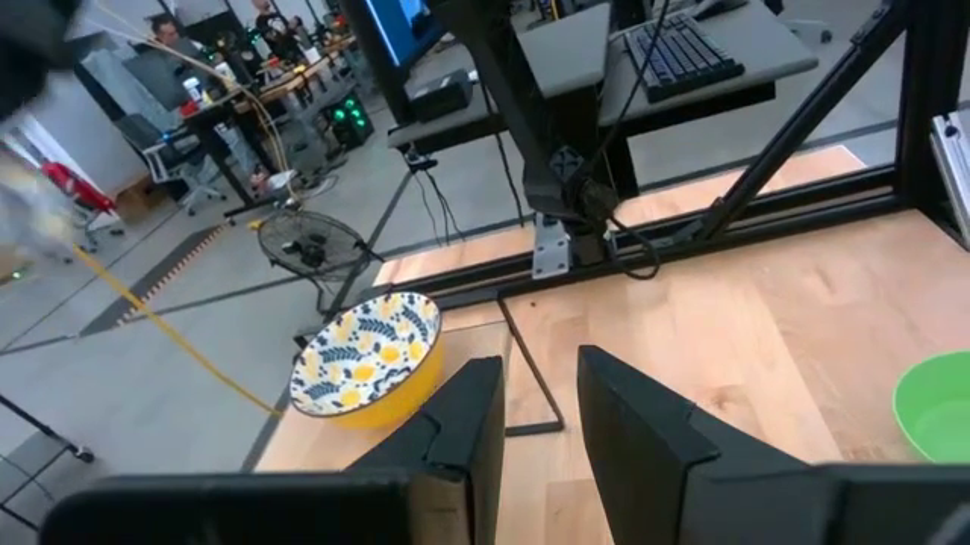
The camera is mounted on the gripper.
**If I push the green bowl near (931, 398) from its right side, will it move away from the centre or toward the centre of the photo?**
toward the centre

**If the image were rotated a full 360 degrees, which side would the green bowl near (931, 398) be on, left or right?**
right

